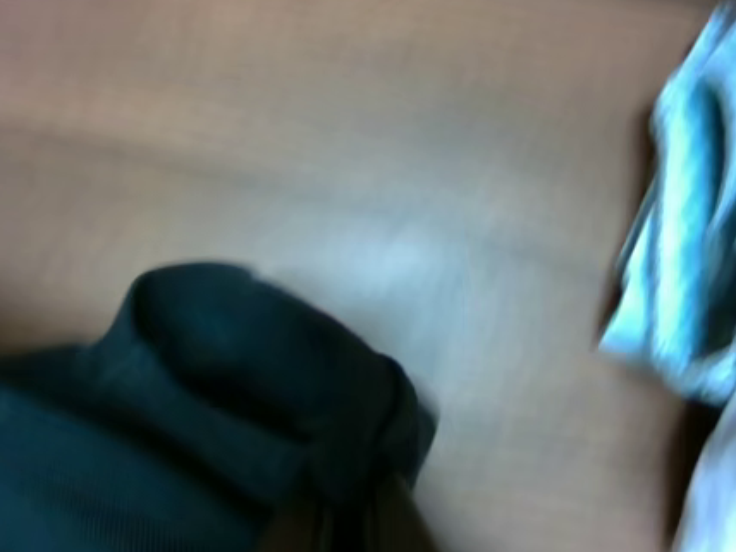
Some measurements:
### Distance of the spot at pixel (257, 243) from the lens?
The depth is 11.8 inches.

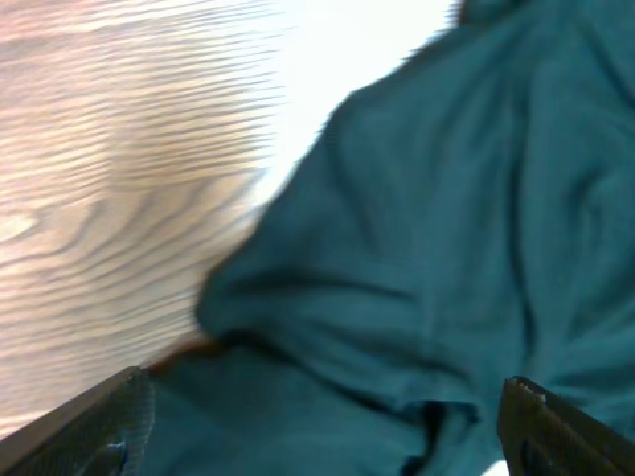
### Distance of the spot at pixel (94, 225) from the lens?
The depth is 10.0 inches.

